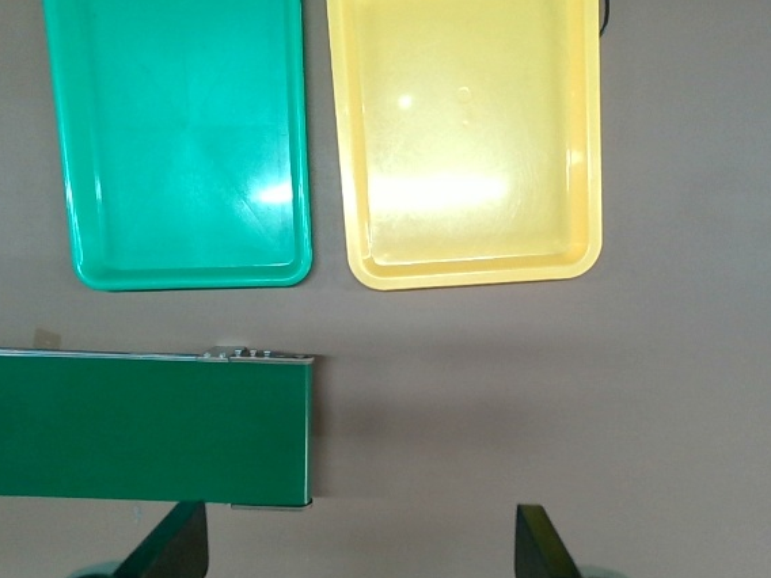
How much lateral travel brings the tool tip in line with the long dark-green conveyor belt? Use inches. Use signs: + is right.
-10.3

What forward advance puts the fingertips level with the long dark-green conveyor belt? Use inches.
14.1

